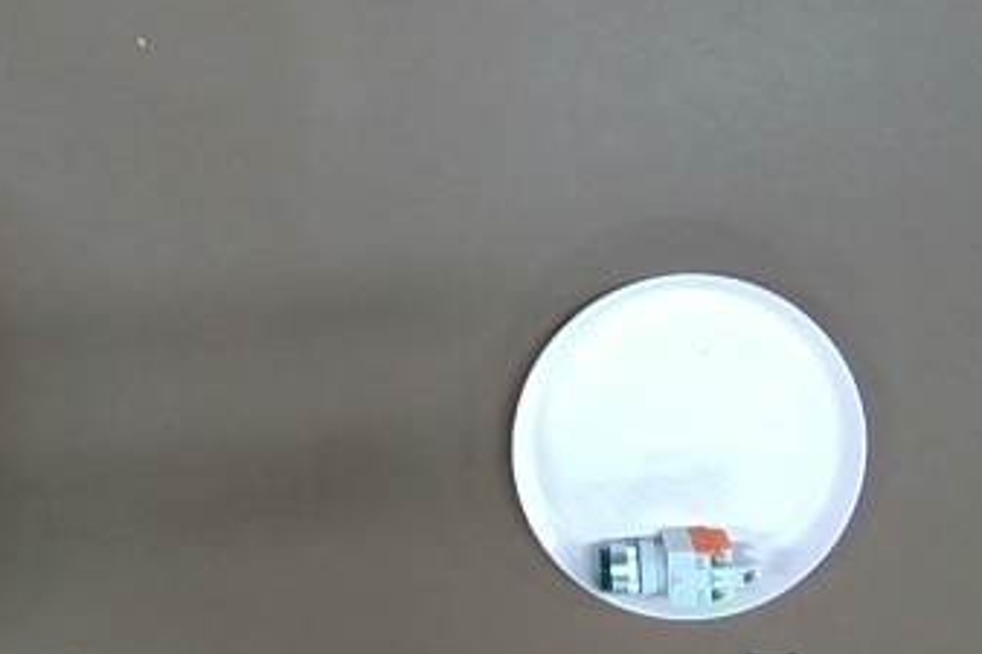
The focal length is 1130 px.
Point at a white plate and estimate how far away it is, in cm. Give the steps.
Location: (692, 399)
Edge pixels: (512, 446), (864, 446)
Size in pixels = 864 - 512 = 352 px
True size ≈ 18.4 cm
Distance from the camera = focal length · true size / size in pixels = 1130 · 18.4 / 352 = 59.1 cm
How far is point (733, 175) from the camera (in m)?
0.590
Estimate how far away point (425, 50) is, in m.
0.587
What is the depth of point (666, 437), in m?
0.601
